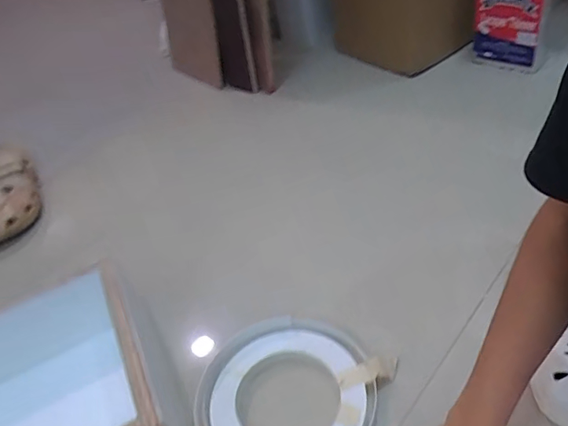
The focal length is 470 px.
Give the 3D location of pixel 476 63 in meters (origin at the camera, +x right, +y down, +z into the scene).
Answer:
(0.453, -0.352, 1.058)

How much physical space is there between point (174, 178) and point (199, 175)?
5.7cm

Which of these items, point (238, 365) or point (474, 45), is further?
point (474, 45)

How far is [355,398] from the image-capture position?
0.534 meters

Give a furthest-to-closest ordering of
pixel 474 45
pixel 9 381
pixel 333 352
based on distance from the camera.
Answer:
1. pixel 474 45
2. pixel 9 381
3. pixel 333 352

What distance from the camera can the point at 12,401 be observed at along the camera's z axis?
0.630 m

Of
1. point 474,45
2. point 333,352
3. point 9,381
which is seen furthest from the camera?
point 474,45

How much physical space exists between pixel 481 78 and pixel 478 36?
100 millimetres

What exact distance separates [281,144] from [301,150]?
5.2 cm

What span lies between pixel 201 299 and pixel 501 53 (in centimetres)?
87.6

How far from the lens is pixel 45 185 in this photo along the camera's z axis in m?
1.031

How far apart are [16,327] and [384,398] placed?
1.538 ft

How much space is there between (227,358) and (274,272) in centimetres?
52.5

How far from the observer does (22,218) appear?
35.04 inches

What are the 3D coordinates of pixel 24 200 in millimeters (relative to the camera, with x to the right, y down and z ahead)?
(-459, -21, 923)

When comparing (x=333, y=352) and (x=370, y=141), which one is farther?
(x=370, y=141)

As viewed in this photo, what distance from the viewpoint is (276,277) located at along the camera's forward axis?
1.130 meters

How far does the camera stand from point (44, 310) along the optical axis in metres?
0.645

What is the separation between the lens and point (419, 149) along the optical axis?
111.7cm

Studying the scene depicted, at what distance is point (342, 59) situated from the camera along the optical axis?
3.831 feet

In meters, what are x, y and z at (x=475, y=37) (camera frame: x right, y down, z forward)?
(0.438, -0.402, 1.029)

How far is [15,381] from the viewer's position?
0.644m

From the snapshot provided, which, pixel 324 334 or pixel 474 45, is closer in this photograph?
pixel 324 334
